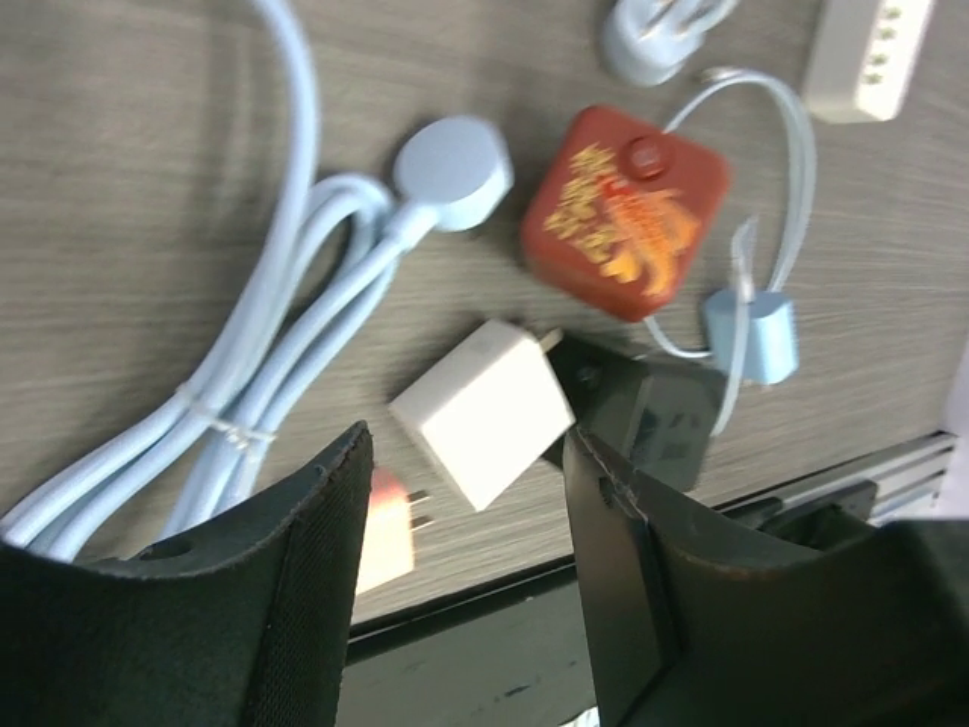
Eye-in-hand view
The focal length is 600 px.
[request] To tow the white adapter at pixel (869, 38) toward the nearer side edge of the picture, do you pull it left?
A) no
B) yes
[reply] A) no
[request] A graduated filter darkens the photo progressively toward its top edge. Which of the orange cube socket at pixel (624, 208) or the white adapter gets darkened more?
A) the orange cube socket
B) the white adapter
[reply] B) the white adapter
[request] If someone wants the gripper to touch the orange cube socket, which way, left or right, should they move it in the camera's view?
A) right
B) left
[reply] A) right
[request] If this photo were rotated 180 degrees, which side of the orange cube socket would the white adapter be on: left or right?
A) right
B) left
[reply] B) left
[request] Is it true that the white adapter is closer to the camera than the orange cube socket?
A) no
B) yes
[reply] A) no
[request] Would a stick that only spans the distance from the camera to the orange cube socket be long enough to touch the white adapter from the camera?
A) yes
B) no
[reply] B) no
